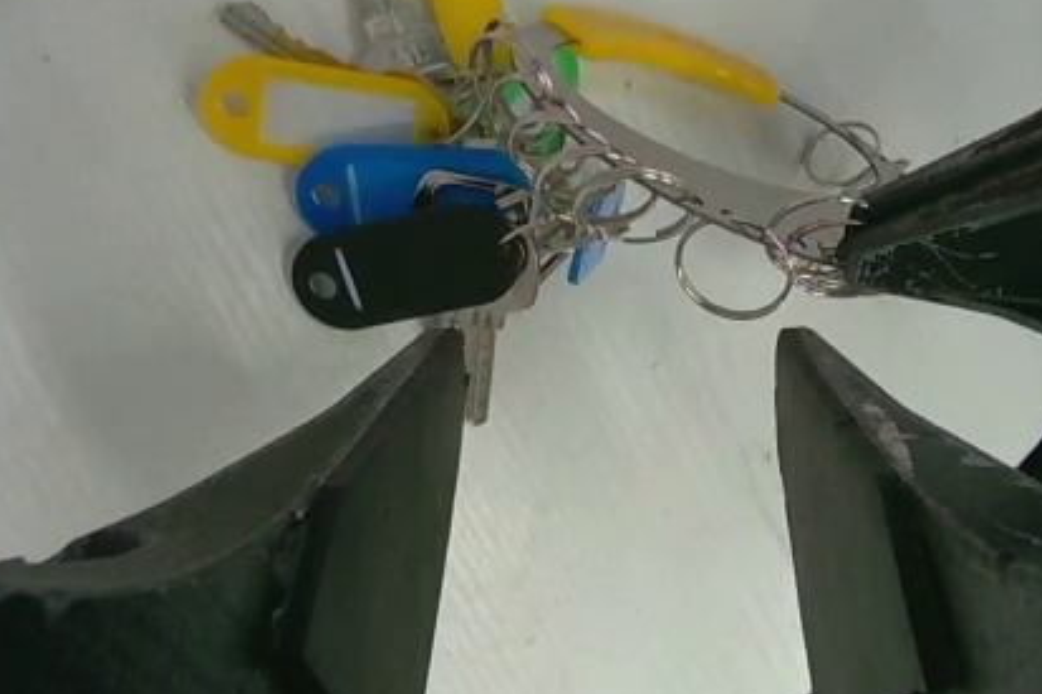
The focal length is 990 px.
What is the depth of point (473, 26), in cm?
22.2
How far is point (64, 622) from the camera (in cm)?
4.4
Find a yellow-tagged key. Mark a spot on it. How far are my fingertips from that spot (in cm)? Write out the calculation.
Where the fingertips would meet: pixel (615, 350), depth: about 14.9 cm
Yellow-tagged key: pixel (276, 109), depth: about 20.1 cm
Ahead = object depth - fingertip depth = 20.1 - 14.9 = 5.2 cm
Right of the fingertips: about -7.0 cm
Down from the fingertips: about -4.2 cm
Distance = sqrt(ahead^2 + right^2 + down^2) = sqrt(5.2^2 + (-7.0)^2 + (-4.2)^2) = 9.7 cm
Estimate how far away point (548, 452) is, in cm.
23.2
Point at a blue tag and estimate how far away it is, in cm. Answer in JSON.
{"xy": [349, 185], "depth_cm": 19.7}
